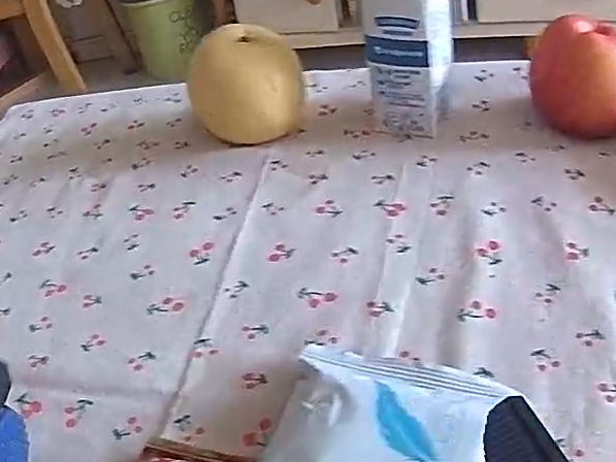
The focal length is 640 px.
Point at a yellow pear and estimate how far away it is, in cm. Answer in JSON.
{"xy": [247, 81], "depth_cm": 39.3}
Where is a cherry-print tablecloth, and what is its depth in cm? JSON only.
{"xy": [463, 257], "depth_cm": 30.6}
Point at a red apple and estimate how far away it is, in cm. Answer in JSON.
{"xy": [587, 71], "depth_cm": 33.5}
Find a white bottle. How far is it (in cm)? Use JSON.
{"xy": [407, 25], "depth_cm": 35.2}
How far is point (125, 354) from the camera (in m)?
0.303
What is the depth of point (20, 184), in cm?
46.1
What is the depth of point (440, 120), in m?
0.399
